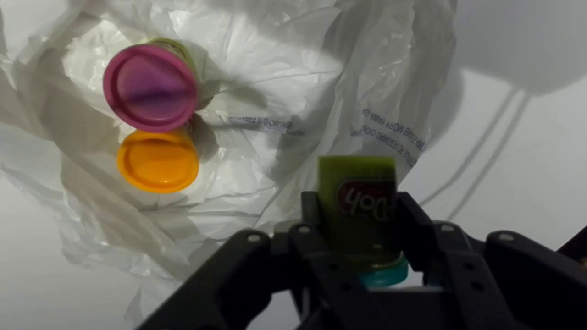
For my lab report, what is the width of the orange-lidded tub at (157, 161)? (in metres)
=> 0.050m
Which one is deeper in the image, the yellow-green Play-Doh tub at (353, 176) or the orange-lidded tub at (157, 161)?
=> The orange-lidded tub
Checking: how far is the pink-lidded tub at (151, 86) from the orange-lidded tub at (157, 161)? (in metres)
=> 0.051m
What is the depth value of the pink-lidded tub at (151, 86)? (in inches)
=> 7.6in
